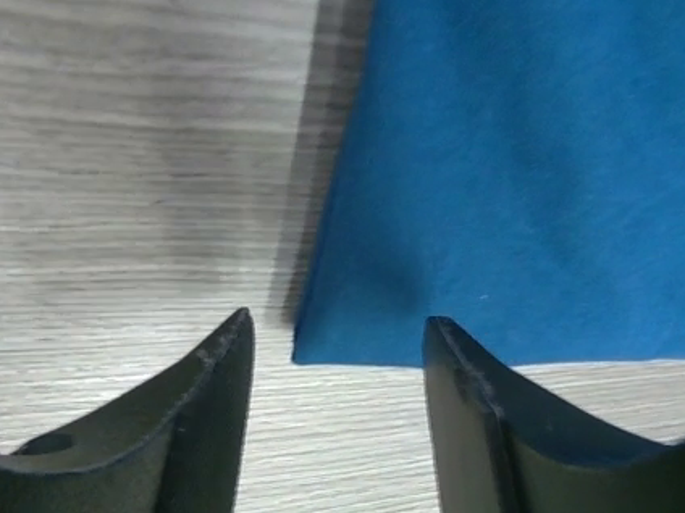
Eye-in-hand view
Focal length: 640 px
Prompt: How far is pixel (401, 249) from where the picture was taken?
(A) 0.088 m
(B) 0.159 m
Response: B

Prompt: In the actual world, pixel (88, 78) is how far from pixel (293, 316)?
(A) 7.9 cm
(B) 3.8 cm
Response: A

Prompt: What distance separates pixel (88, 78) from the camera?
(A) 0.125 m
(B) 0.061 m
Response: A

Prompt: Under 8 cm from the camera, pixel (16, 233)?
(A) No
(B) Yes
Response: A

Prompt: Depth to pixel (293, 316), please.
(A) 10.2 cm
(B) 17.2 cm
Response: B

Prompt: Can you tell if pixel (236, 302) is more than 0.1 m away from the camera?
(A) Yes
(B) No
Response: A

